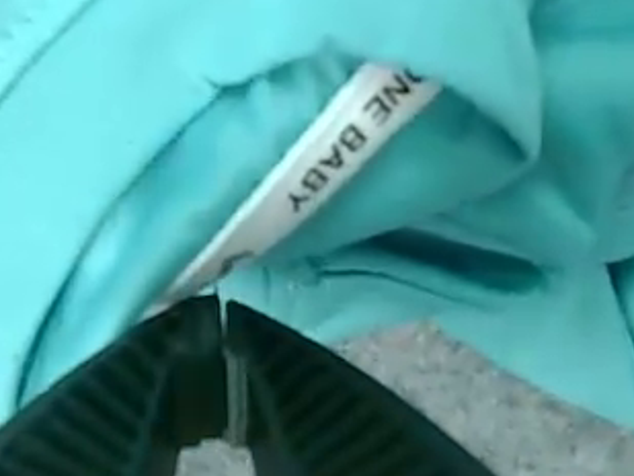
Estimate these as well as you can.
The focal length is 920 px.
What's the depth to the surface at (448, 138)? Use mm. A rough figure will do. 115 mm
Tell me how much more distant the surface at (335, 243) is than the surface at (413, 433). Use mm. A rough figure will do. 22 mm
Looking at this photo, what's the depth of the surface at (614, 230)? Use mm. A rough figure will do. 135 mm
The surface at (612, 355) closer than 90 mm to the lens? no
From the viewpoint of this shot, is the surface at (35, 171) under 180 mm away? yes
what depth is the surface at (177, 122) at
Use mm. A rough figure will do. 112 mm
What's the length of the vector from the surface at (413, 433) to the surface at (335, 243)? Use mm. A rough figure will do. 31 mm
